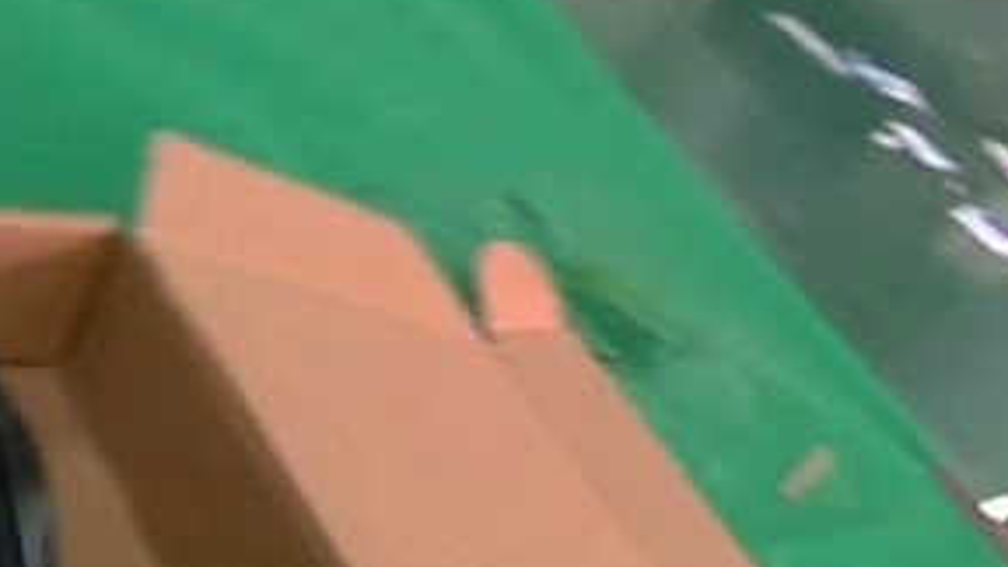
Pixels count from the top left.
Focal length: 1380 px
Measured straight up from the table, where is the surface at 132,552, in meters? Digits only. 0.000
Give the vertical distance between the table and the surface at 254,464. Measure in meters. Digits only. 0.043
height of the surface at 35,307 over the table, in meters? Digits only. 0.021
